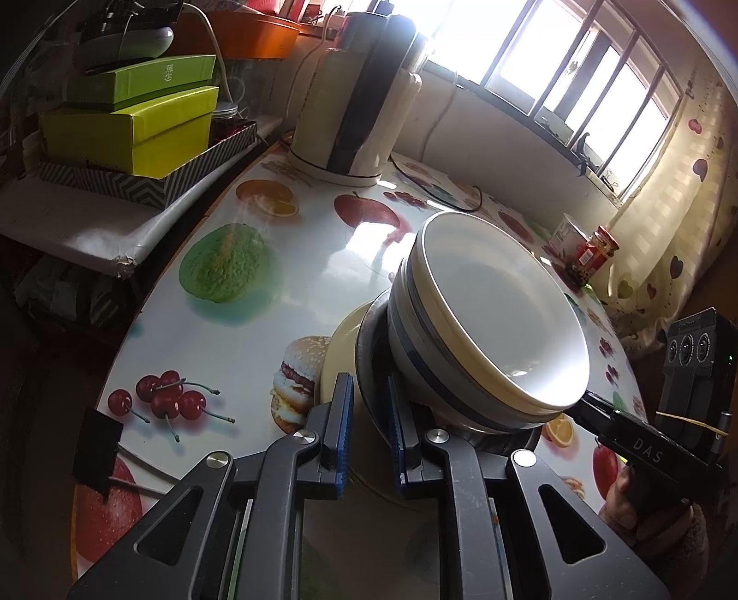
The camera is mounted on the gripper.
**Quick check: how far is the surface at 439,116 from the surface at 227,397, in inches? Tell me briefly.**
The 3D distance between the surface at 439,116 and the surface at 227,397 comes to 24.6 in.

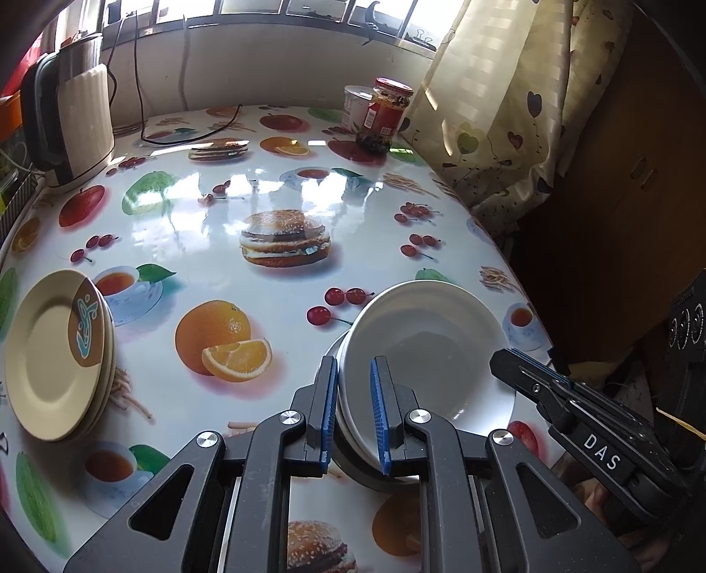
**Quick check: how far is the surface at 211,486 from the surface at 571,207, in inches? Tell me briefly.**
The 3D distance between the surface at 211,486 and the surface at 571,207 comes to 43.1 in.

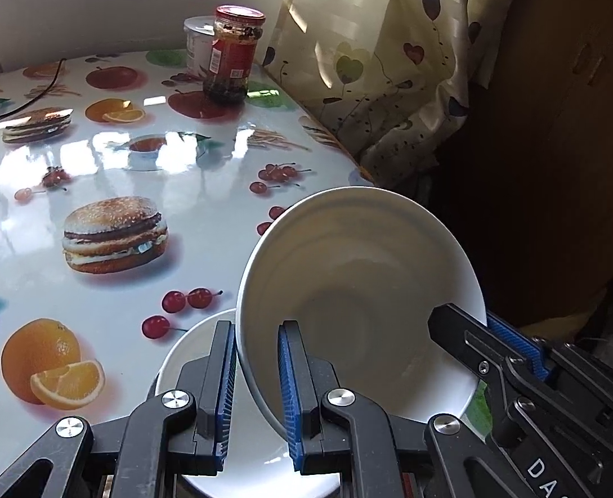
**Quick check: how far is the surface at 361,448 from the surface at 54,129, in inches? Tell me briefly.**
The 3D distance between the surface at 361,448 and the surface at 54,129 comes to 17.2 in.

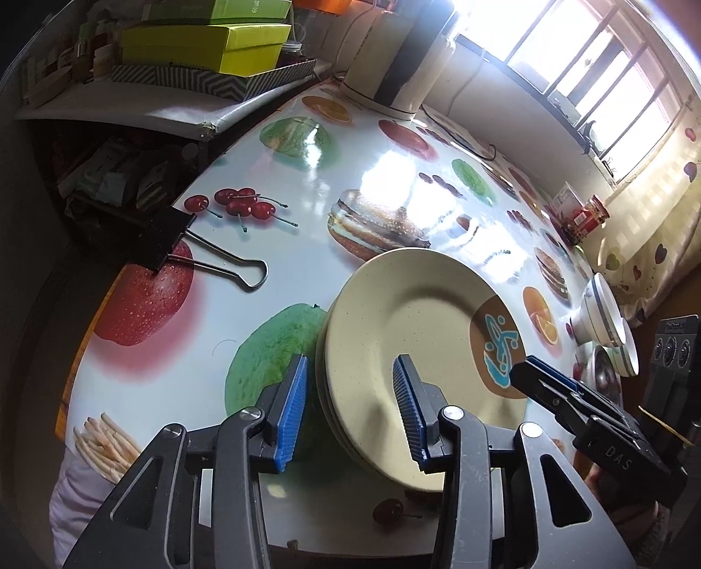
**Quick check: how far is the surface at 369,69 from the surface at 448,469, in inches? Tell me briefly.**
The 3D distance between the surface at 369,69 and the surface at 448,469 comes to 18.6 in.

